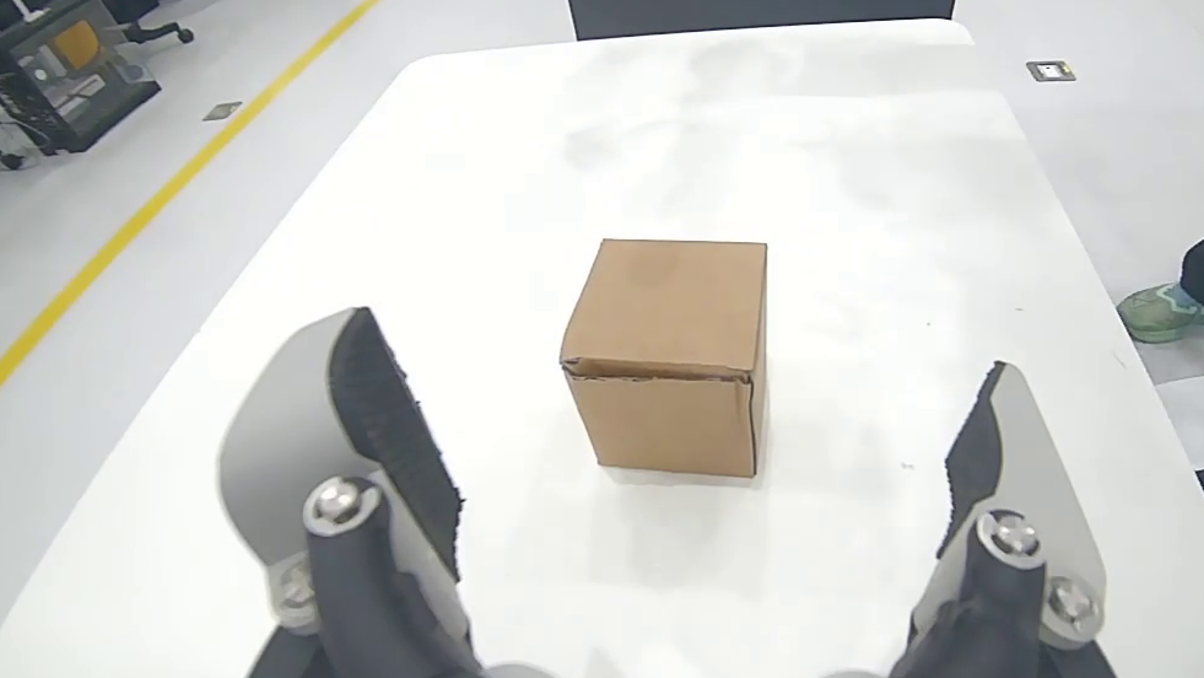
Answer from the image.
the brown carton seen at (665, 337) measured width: 3.2 in
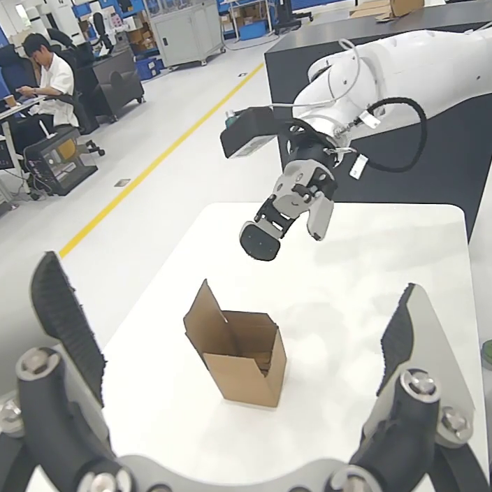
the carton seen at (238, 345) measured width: 4.5 in
